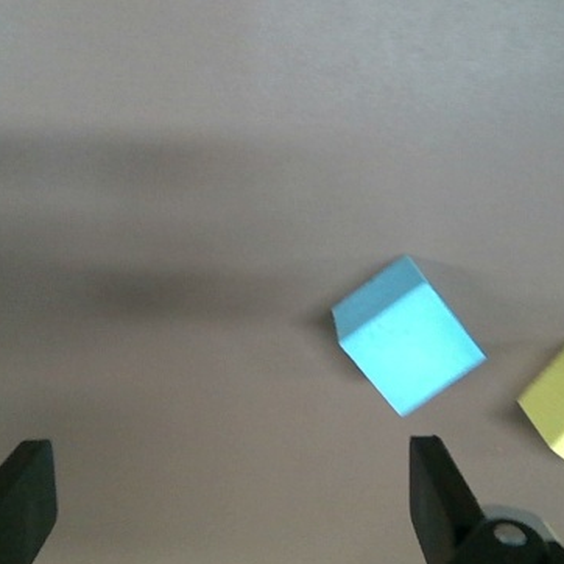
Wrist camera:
Is the light blue cube @ x=402, y=335 closer to the image's left edge than to its right edge?
Answer:
no
If you had to point to where the light blue cube @ x=402, y=335 is, would you point left or right of centre?
Answer:
right
